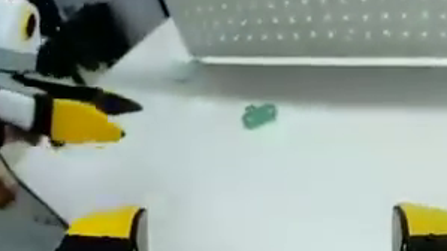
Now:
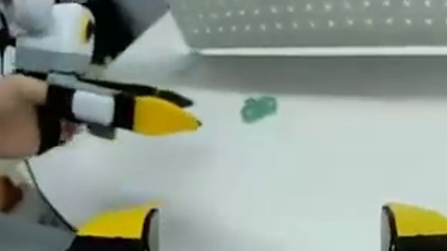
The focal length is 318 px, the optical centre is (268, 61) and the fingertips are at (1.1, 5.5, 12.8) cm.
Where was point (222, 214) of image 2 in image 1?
[224, 216]
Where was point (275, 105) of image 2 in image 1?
[275, 112]
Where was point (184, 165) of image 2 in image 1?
[185, 168]
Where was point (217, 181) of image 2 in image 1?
[219, 185]
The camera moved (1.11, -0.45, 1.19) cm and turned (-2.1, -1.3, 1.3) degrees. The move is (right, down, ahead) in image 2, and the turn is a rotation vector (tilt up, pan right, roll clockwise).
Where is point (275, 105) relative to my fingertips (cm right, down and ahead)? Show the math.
Match in image 1: (275, 112)
Lens distortion: small
With the camera's turn undone = (275, 112) rotated by (2.1, 1.3, -1.3) degrees = (283, 100)
Shift in x = 283 − 275 = 8 px, too small to triangulate
Depth ≈ 38.0 cm
Right of the camera = (x − centre x) × depth / focal length = (275 − 268) × 38.0 / 318 = 0.8 cm
Down from the camera = (y − centre y) × depth / focal length = (105 − 61) × 38.0 / 318 = 5.3 cm
Offset = (right, down, depth) − fingertips = (0.8, 5.3, 38.0) − (1.1, 5.5, 12.8) = (-0.3, -0.2, 25.2) cm
Between the fingers? no
